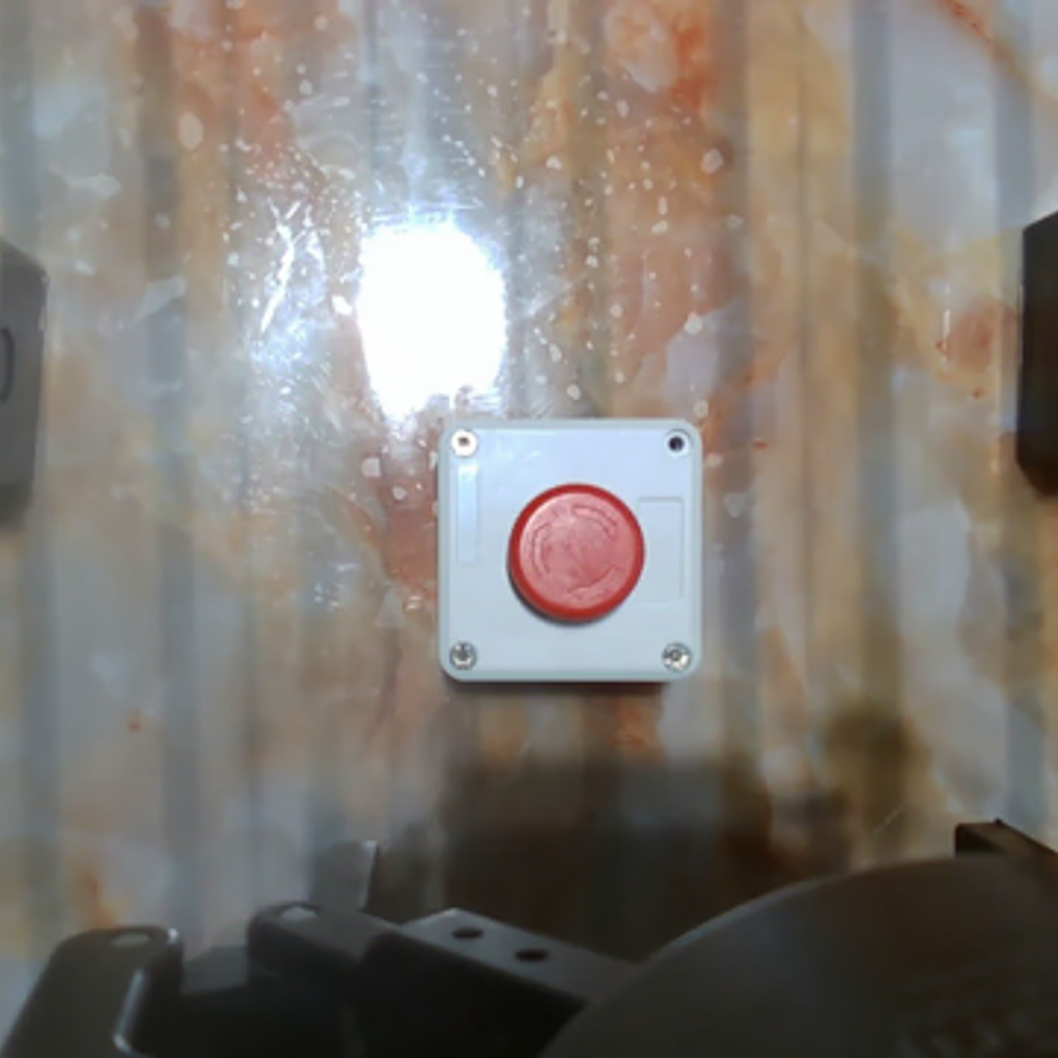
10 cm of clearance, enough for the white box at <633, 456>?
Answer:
yes
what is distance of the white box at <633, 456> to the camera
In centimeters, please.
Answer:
The camera is 35.9 cm from the white box at <633, 456>.
